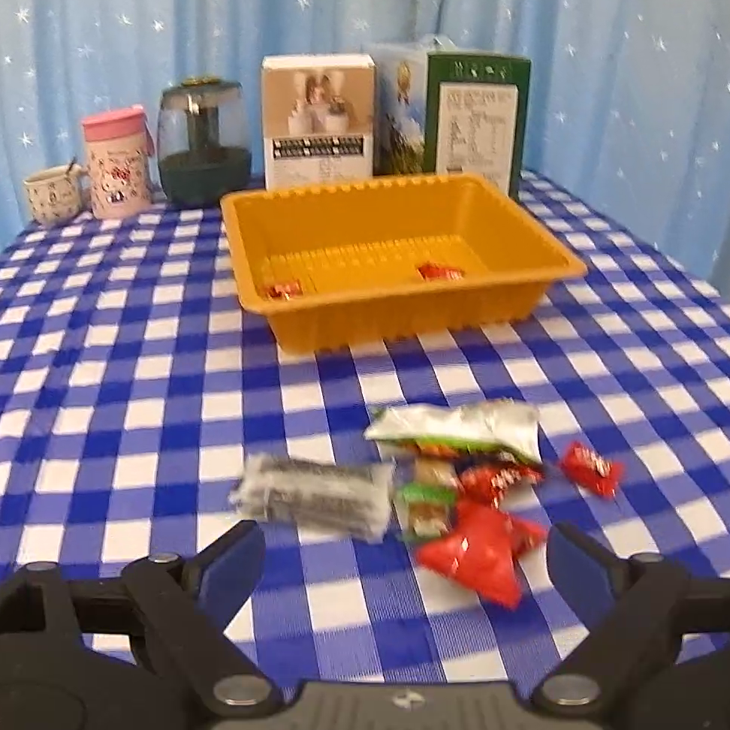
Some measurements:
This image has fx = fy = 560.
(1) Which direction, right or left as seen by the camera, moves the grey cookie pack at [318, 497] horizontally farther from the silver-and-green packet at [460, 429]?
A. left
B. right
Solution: A
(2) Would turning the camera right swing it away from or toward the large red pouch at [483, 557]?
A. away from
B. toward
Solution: B
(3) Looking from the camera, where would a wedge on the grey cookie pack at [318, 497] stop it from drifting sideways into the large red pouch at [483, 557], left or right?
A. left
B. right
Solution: B
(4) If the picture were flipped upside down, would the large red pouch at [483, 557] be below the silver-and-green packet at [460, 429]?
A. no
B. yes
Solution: A
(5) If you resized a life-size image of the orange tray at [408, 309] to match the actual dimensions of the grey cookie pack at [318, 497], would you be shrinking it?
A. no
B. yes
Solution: B
